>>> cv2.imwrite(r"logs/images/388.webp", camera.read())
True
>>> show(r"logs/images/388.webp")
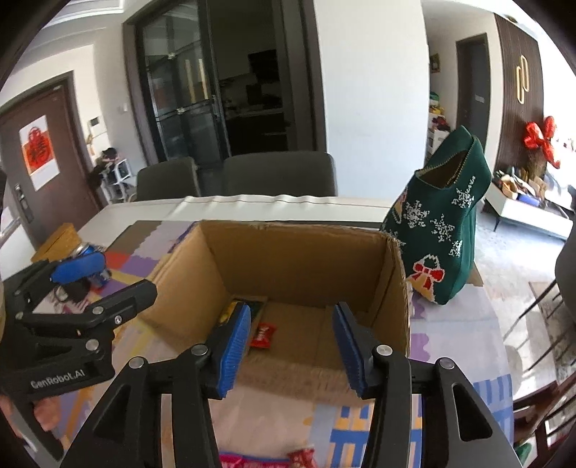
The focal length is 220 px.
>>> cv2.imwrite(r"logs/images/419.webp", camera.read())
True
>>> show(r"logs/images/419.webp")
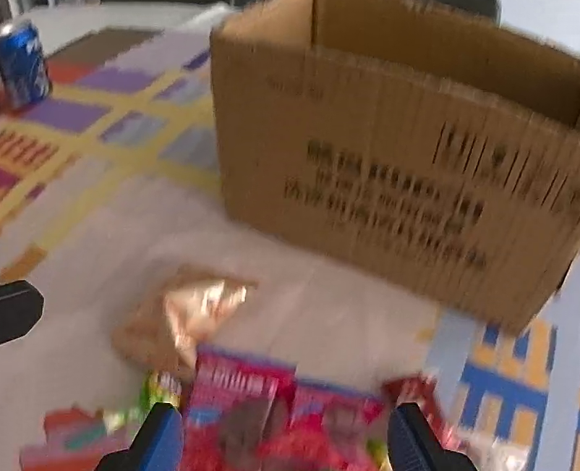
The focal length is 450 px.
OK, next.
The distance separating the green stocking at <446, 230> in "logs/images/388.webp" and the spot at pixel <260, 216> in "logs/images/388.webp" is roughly 0.427 meters.
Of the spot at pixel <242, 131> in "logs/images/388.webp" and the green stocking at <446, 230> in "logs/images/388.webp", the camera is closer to the green stocking at <446, 230> in "logs/images/388.webp".
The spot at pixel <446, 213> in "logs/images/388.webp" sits 0.233 meters from the camera.
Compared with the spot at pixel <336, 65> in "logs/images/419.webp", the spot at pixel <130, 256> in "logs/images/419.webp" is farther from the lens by 0.103 meters.
